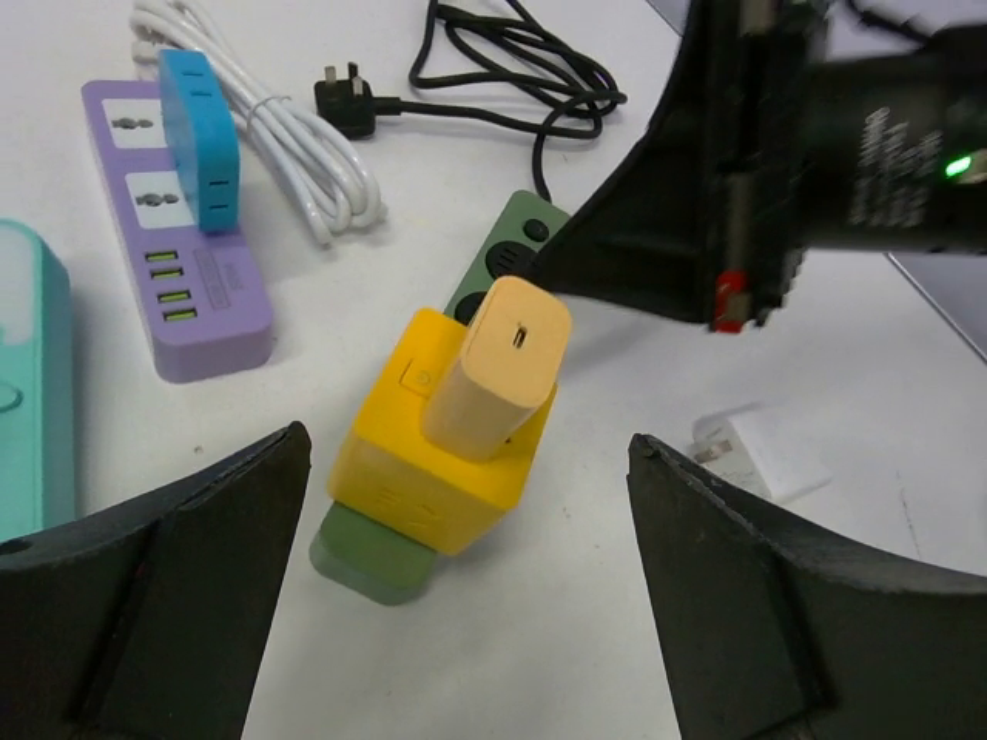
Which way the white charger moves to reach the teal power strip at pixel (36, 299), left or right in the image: left.
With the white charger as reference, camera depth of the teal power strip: closer.
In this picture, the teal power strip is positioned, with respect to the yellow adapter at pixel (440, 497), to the left.
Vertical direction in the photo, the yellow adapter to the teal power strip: up.
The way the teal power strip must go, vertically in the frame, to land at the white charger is down.
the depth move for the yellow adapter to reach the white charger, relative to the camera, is farther
